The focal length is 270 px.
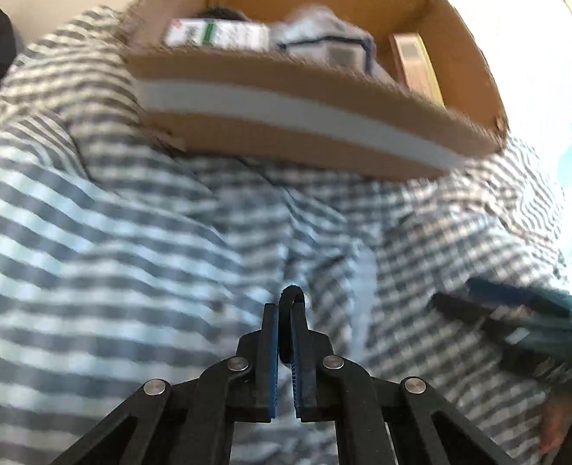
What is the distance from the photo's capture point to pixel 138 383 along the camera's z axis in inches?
3.37

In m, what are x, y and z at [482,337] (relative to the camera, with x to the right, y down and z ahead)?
(0.160, 0.083, 0.160)

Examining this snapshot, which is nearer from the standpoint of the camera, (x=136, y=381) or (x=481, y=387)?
(x=136, y=381)

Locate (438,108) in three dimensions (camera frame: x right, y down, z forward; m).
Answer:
(0.086, -0.070, 0.120)

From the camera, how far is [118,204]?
13.3cm

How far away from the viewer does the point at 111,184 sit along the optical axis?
14.8 cm

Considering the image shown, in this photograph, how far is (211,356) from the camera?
4.57 inches

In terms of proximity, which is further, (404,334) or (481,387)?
(404,334)

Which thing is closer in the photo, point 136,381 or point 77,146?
point 136,381

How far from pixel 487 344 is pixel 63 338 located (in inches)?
10.53

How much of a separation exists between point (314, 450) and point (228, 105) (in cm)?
21.3

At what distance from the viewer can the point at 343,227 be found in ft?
0.829

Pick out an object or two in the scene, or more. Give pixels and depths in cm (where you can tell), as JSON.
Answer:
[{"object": "checked bedcover", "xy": [74, 250], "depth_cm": 10.1}, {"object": "cardboard box", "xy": [291, 120], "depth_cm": 14.5}, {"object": "thin black ring", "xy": [291, 293]}]

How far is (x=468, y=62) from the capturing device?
0.165 m

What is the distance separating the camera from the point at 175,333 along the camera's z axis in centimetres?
11.1

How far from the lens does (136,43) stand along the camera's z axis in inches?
3.21

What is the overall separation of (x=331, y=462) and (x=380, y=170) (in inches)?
8.84

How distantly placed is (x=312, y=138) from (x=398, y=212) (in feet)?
0.483
